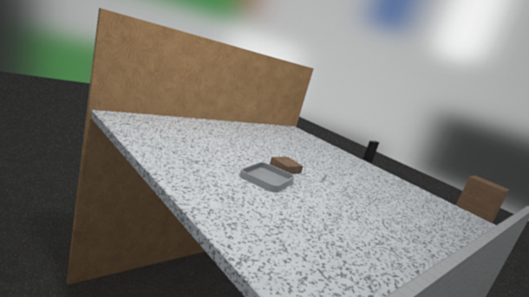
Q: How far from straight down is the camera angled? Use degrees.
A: 74°
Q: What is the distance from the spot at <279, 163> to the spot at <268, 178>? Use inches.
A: 4.6 inches
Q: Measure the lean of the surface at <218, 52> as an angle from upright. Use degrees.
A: 0°
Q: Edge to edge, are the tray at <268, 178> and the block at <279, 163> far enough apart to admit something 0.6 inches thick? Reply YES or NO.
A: YES
